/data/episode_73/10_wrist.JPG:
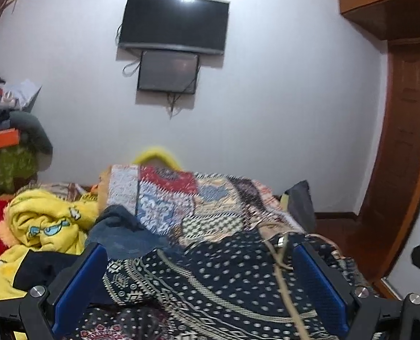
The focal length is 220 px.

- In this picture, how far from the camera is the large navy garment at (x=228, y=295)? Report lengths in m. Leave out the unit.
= 0.38
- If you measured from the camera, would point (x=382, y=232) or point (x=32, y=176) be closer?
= point (x=32, y=176)
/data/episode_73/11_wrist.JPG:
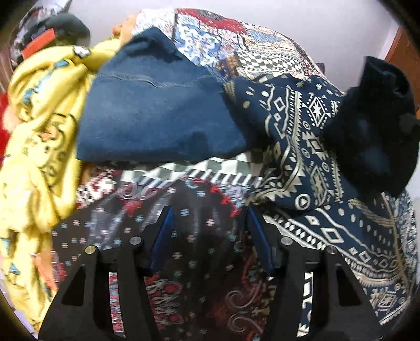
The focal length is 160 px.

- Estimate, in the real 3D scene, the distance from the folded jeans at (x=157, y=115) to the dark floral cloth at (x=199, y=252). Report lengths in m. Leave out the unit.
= 0.15
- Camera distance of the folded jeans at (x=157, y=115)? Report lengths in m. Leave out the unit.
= 0.17
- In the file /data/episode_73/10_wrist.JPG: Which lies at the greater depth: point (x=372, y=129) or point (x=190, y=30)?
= point (x=372, y=129)
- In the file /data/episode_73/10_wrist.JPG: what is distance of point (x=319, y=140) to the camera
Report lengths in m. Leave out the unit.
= 1.74
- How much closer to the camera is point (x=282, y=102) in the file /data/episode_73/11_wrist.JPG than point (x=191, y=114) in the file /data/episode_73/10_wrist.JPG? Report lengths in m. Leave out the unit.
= 1.36
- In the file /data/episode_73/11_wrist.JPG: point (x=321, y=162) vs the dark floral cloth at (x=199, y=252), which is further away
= point (x=321, y=162)
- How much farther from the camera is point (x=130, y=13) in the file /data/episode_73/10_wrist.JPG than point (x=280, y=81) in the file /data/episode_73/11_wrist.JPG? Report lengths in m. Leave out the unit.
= 0.98
